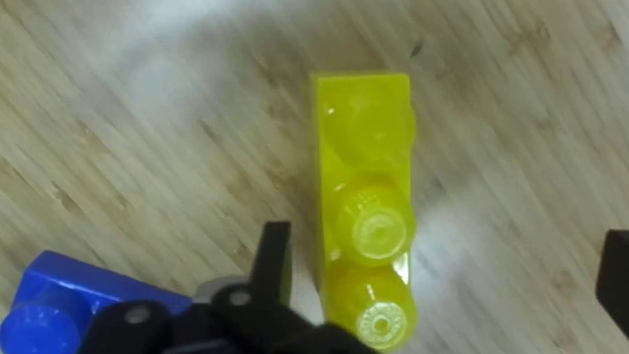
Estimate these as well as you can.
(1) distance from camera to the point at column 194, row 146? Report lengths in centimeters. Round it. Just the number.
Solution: 22
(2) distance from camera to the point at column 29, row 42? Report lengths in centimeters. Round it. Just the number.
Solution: 21
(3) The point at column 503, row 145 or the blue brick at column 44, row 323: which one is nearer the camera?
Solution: blue brick at column 44, row 323
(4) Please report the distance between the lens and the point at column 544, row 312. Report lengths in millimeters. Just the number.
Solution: 248
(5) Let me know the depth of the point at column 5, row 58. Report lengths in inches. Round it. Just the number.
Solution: 8
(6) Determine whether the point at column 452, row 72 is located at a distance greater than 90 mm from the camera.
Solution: Yes
